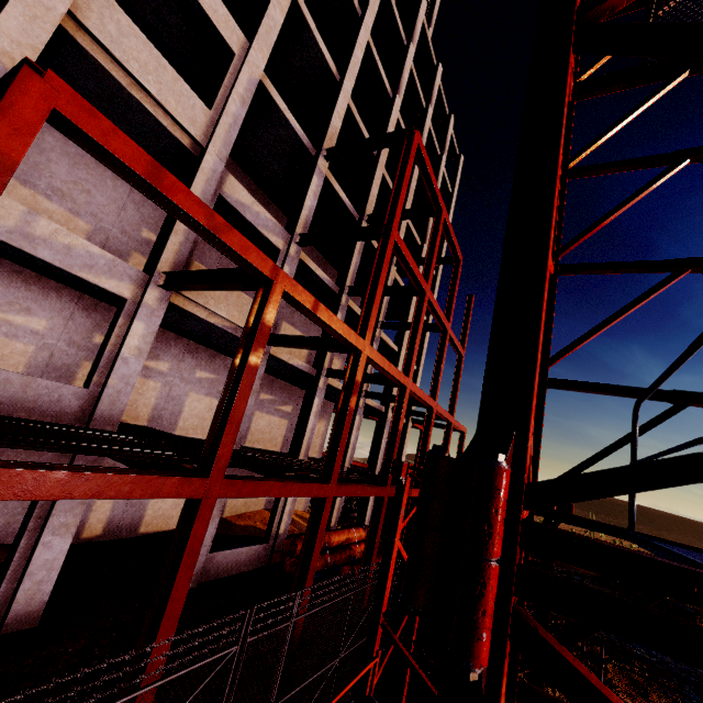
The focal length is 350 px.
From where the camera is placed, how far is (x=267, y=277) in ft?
23.1

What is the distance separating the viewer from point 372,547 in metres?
12.1

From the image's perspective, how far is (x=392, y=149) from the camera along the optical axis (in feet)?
74.1

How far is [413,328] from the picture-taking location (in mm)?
14250

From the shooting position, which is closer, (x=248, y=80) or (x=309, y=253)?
(x=248, y=80)

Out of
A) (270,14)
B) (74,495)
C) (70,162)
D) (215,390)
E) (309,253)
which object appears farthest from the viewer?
(309,253)

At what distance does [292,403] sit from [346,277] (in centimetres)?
813

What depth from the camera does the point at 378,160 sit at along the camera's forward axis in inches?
714

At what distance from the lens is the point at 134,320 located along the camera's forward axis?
8344 mm

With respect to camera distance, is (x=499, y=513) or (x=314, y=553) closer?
(x=499, y=513)

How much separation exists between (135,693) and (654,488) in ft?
15.4

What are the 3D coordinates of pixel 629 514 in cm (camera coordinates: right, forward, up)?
(218, 275, -128)

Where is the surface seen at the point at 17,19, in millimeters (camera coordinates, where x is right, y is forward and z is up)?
(-5914, 6215, 5875)

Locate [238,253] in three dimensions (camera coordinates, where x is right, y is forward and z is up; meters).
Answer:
(-1.92, 5.98, 1.67)

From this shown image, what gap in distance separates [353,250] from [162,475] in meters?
13.5

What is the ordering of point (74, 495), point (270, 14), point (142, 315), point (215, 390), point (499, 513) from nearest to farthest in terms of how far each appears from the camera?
point (499, 513) → point (74, 495) → point (142, 315) → point (270, 14) → point (215, 390)

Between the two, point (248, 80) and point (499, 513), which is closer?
point (499, 513)

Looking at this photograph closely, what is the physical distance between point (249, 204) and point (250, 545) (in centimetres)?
1176

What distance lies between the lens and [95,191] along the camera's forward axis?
11000 mm

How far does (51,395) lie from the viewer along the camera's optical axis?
7.20m

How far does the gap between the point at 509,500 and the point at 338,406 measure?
28.9 ft

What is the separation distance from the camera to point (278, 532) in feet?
44.6

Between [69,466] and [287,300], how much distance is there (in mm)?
4656
